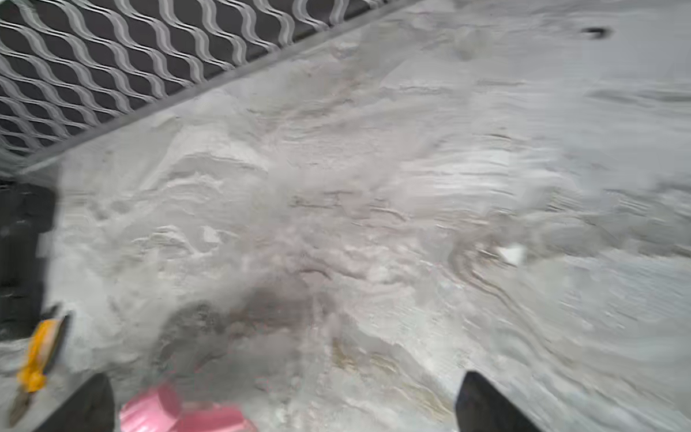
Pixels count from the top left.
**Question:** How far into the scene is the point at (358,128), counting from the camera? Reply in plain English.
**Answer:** 48.4 cm from the camera.

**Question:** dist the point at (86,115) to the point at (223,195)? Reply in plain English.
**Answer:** They're about 36.1 cm apart.

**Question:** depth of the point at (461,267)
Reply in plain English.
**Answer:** Roughly 41.5 cm.

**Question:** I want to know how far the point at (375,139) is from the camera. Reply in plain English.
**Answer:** Roughly 47.4 cm.

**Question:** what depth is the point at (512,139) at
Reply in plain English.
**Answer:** It's about 42.7 cm away.

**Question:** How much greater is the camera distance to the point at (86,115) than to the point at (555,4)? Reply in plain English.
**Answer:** 20.0 cm more distance.

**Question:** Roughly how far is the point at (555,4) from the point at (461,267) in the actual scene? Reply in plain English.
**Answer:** I get 28.9 cm.

